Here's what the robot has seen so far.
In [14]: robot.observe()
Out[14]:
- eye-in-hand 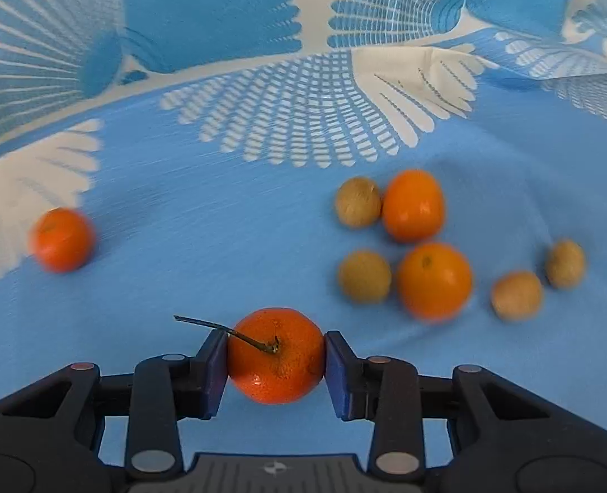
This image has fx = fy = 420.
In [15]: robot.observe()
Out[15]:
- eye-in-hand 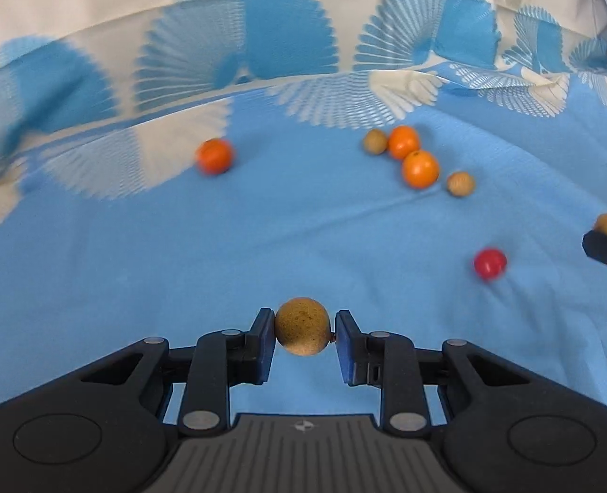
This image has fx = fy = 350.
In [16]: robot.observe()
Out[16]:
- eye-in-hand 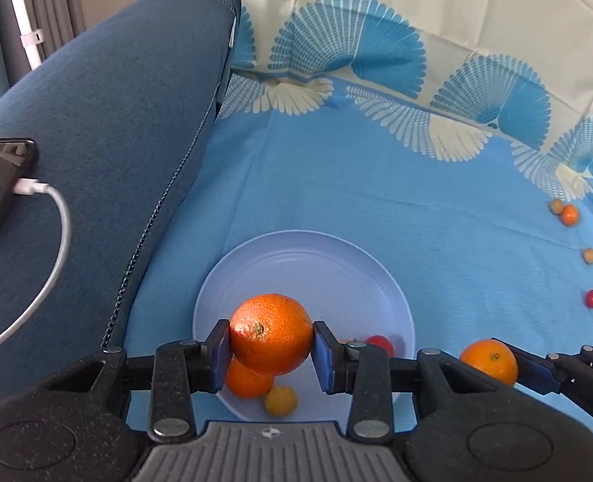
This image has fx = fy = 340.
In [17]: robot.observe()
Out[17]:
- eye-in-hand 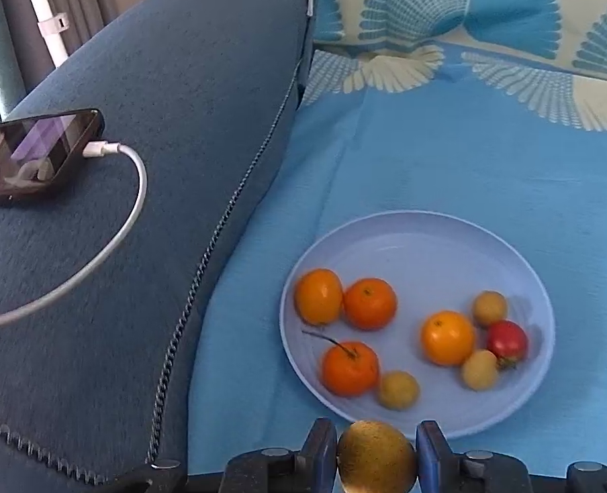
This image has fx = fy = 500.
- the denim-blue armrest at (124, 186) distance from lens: 288 mm
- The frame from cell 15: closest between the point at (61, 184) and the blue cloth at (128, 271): The blue cloth at (128, 271)
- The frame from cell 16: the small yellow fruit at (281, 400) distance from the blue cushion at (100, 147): 248 mm
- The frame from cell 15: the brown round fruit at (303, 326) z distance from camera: 132 mm
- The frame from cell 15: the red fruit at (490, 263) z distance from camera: 278 mm
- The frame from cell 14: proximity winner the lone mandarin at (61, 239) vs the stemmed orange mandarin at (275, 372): The stemmed orange mandarin
